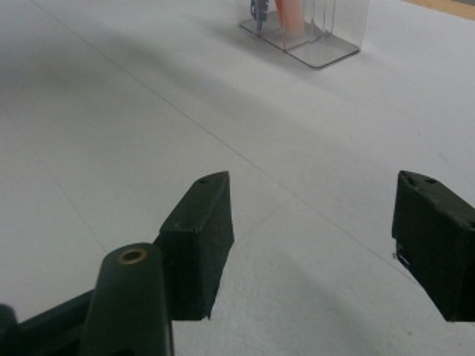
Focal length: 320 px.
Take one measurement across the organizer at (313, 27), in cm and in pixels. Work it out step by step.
Actual size ~ 10.4 cm
Opposite edges: (254, 34), (362, 34)
Apparent size = 362 - 254 = 108 px
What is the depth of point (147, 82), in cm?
26.8
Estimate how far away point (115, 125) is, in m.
0.231
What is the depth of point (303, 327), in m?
0.136
